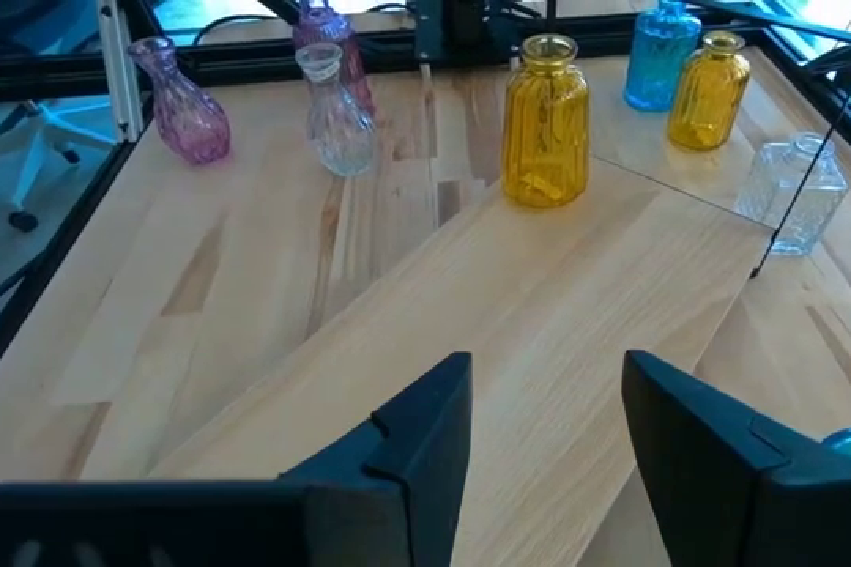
How wide is the amber vase located at (544, 151) where the fingers would close on it? Roughly is fine. Use a full sentence.
The real width of the amber vase located at (544, 151) is roughly 2 inches.
How far away does the amber vase located at (544, 151) sit from the point where this was shot? Roughly is fine. Use a full sentence.
From the viewpoint of this photo, the amber vase located at (544, 151) is 14 inches away.
So how long's the amber vase located at (544, 151)? Roughly is fine. Use a full sentence.
In the real world, the longest dimension of the amber vase located at (544, 151) is about 5 inches.
